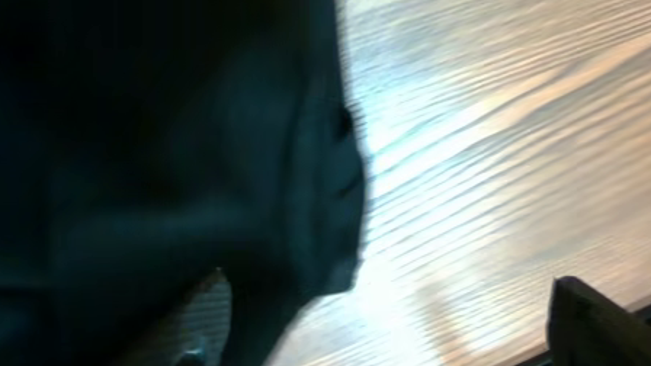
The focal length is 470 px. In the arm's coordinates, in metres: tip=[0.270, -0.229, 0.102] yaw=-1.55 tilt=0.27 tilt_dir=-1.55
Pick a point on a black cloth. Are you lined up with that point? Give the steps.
Black cloth: pixel (144, 160)
Where the gripper would land: (319, 99)
Error right in the picture ≈ -0.062 m
Error up in the picture ≈ -0.010 m
Picture right, in the arm's axes = (cos(yaw), sin(yaw)) = (cos(-1.55), sin(-1.55)) = (0.021, -1.000)
Picture up, in the arm's axes = (-sin(yaw), cos(yaw)) = (1.000, 0.021)
Move = error right × picture right + error up × picture up = -0.062 × (0.021, -1.000) + (-0.010) × (1.000, 0.021) = (-0.011, 0.062) m
New position = tip + move = (0.270, -0.229) + (-0.011, 0.062) = (0.259, -0.167) m
Length of the move = √((-0.011)² + 0.062²) = 0.063 m
Lined up (within 0.02 m)? 0.063 ≥ 0.02, so no
